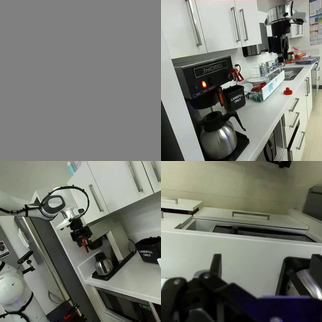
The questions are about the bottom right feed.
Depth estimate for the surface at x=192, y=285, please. The camera is 11.2 centimeters from the surface at x=192, y=285.
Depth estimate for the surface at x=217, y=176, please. The camera is 132.7 centimeters from the surface at x=217, y=176.
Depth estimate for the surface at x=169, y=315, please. The camera is 7.9 centimeters from the surface at x=169, y=315.
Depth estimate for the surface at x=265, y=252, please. The camera is 56.7 centimeters from the surface at x=265, y=252.
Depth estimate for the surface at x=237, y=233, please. The camera is 86.0 centimeters from the surface at x=237, y=233.
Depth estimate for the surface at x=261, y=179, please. The camera is 135.2 centimeters from the surface at x=261, y=179.
